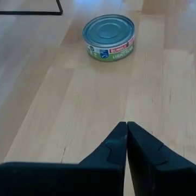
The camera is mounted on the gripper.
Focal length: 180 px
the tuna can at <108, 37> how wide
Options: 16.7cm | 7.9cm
7.9cm
